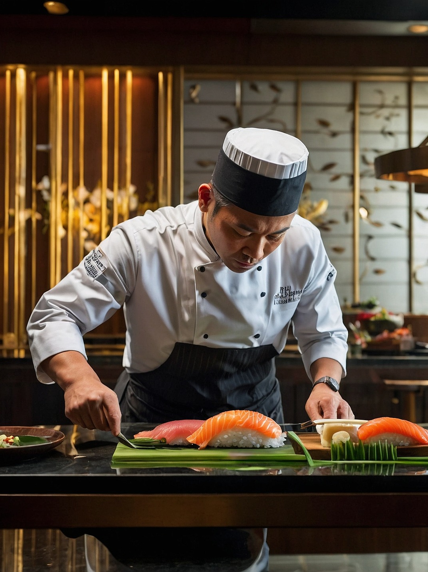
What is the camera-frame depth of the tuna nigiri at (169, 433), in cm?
153.3
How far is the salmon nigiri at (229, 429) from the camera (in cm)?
147.0
